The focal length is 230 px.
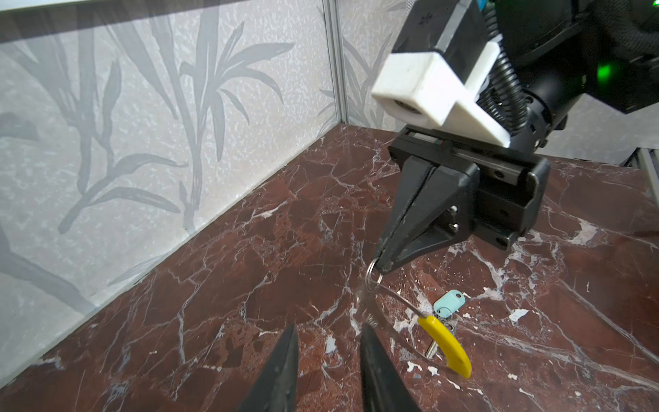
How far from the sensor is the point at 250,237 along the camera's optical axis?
0.468m

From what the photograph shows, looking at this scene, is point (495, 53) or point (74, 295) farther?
point (74, 295)

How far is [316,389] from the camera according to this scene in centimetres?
27.1

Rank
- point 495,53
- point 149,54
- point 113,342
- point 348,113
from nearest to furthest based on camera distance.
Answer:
point 495,53
point 113,342
point 149,54
point 348,113

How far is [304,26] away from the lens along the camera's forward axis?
0.636 m

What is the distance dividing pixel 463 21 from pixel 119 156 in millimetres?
519

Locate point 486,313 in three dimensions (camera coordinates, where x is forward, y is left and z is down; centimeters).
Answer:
(30.1, -20.6, 13.2)

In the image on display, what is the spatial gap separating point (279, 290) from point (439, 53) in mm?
357

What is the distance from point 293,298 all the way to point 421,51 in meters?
0.338

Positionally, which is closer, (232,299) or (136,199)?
(232,299)

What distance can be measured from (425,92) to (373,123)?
75.9cm

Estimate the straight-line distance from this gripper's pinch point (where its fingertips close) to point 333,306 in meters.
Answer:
0.261

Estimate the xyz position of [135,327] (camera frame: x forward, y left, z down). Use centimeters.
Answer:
(36.5, 30.6, 18.1)

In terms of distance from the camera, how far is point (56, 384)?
1.056ft

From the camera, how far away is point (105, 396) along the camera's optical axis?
301 millimetres

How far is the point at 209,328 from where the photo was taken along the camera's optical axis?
0.345 m

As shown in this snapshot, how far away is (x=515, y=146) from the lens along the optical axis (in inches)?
6.27

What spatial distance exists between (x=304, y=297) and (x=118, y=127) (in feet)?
1.346

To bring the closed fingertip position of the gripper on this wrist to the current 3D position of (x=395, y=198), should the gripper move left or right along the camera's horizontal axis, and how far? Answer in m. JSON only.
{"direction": "right", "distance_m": 0.050}

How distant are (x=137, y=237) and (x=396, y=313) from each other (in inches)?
19.46

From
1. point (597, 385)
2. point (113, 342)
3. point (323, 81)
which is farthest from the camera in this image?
point (323, 81)

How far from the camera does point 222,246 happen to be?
1.519 ft

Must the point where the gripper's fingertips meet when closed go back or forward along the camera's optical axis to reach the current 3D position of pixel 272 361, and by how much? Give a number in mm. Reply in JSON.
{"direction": "back", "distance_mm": 21}

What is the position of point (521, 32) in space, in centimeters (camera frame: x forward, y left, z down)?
(14.7, -12.3, -10.3)

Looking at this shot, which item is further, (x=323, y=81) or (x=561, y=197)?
(x=323, y=81)

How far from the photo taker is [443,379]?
259 millimetres

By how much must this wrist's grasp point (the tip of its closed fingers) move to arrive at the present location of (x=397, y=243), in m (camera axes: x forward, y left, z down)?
(0.064, -0.048, -0.026)
